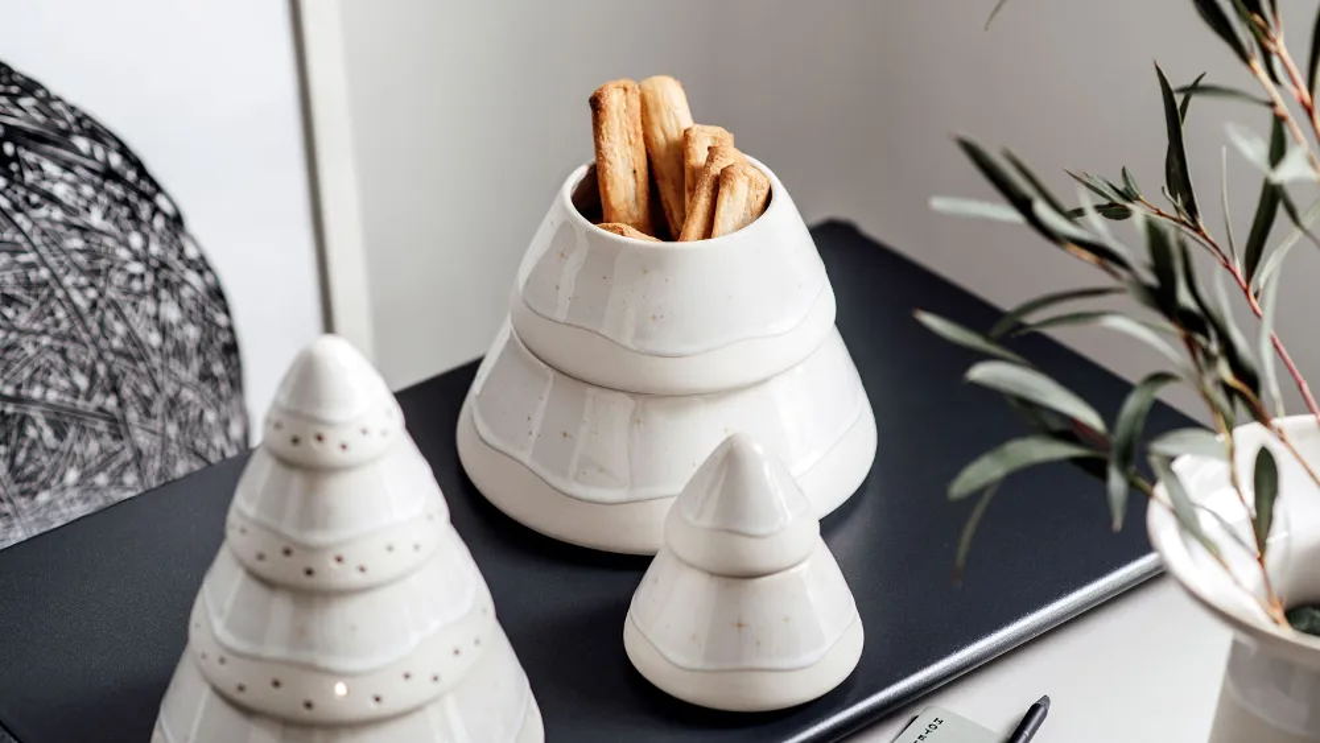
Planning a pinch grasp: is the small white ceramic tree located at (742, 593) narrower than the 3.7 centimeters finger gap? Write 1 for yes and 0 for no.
0
